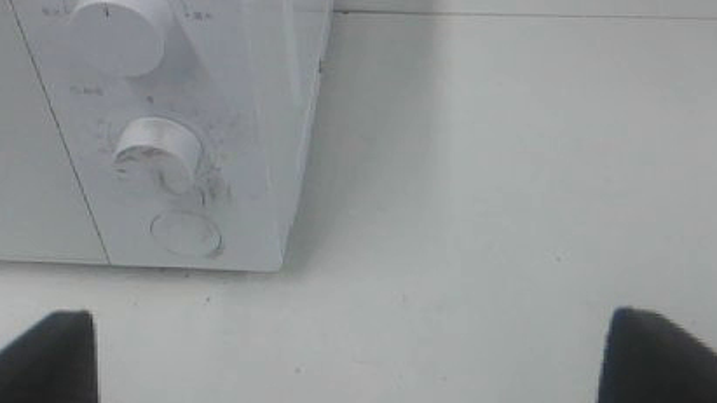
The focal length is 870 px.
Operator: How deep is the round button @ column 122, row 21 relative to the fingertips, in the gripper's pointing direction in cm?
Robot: 21.8 cm
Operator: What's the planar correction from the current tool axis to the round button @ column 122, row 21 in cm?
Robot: left: 7.9 cm, then up: 0.0 cm
